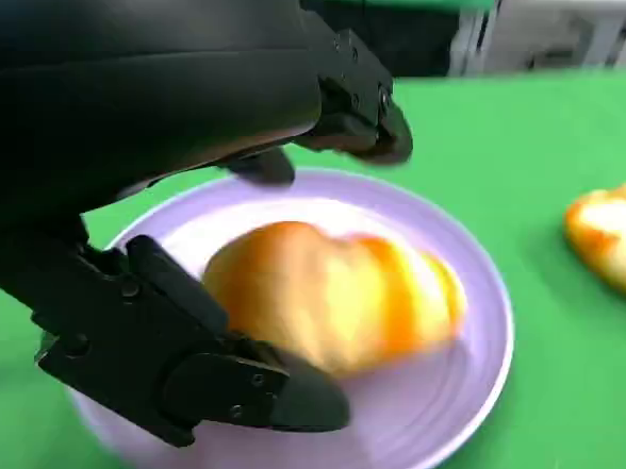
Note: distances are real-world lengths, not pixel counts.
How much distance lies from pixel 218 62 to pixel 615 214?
0.248 meters

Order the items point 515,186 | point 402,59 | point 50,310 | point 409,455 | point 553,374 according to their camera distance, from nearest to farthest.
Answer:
1. point 50,310
2. point 409,455
3. point 553,374
4. point 515,186
5. point 402,59

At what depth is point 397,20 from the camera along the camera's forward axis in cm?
75.7

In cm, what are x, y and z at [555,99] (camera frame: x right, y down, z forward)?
(27.3, -15.3, 46.0)

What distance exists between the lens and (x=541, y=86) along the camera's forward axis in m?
0.495

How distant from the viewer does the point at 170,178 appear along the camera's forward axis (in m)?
0.321

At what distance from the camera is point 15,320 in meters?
0.209

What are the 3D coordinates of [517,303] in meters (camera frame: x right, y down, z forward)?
(0.109, 0.037, 0.218)

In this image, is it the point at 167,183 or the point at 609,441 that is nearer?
the point at 609,441

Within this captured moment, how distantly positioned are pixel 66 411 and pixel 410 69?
80.9 cm

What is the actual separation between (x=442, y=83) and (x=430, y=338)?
425 millimetres

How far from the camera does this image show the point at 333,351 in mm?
138

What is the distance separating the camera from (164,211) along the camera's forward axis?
0.781ft

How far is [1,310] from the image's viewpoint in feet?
0.703

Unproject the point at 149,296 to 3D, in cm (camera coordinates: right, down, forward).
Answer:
(-3.2, 1.2, 8.3)

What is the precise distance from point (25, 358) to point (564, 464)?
23.0 cm

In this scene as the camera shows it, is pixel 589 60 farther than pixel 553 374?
Yes

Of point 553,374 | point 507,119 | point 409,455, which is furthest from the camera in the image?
point 507,119

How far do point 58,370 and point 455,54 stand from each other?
0.877m

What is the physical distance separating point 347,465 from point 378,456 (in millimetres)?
11

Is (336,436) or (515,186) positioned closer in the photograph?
(336,436)

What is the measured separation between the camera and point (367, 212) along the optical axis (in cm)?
25.8

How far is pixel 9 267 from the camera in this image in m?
0.071
